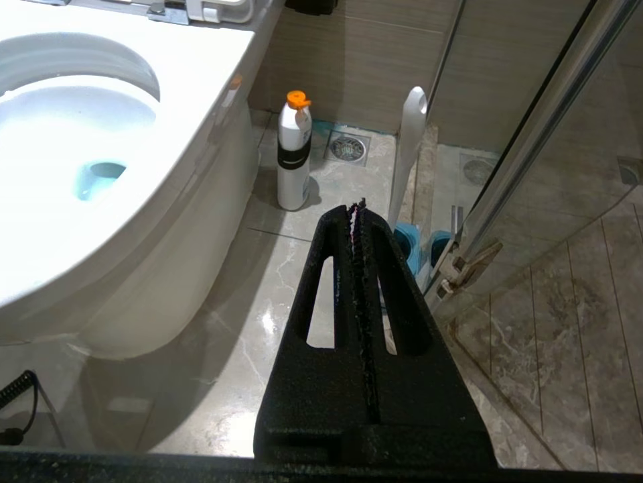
The straight-line distance between the spot at (104, 224) and the orange-capped bottle at (295, 154) is 44 cm.
The vector from the spot at (634, 444) to the spot at (251, 184) has a length of 82 cm.
Of the spot at (104, 224) and the orange-capped bottle at (295, 154), the one sitting further away is the orange-capped bottle at (295, 154).
Depth comparison of the spot at (187, 202) and the spot at (12, 278): the farther is the spot at (187, 202).
